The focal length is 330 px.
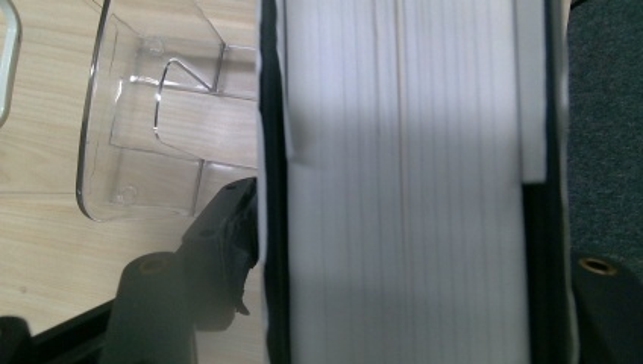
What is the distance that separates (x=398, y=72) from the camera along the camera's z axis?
62 millimetres

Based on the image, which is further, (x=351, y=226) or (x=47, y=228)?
(x=47, y=228)

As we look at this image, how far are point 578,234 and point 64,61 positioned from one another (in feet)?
3.642

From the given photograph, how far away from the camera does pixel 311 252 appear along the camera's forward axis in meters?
0.064

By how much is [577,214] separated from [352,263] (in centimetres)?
106.2

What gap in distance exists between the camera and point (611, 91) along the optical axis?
0.885 metres

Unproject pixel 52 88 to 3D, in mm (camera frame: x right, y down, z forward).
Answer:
(-228, -79, 277)

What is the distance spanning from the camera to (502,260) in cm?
6.1

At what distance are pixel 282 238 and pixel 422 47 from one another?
0.045 m

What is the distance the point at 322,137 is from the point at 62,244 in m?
0.304

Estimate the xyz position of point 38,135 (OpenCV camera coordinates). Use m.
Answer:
(-0.238, -0.039, 0.276)

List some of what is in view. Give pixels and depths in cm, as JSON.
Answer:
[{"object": "divider", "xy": [143, 129], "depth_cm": 27.0}]

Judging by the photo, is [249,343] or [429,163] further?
[249,343]

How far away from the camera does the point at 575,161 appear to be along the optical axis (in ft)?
2.897

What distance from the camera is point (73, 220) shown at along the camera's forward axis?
0.271 m

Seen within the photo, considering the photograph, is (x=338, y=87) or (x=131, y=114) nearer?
(x=338, y=87)

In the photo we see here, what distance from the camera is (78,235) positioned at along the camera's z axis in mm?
270

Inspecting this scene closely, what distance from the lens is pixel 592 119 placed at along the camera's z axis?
0.885 m
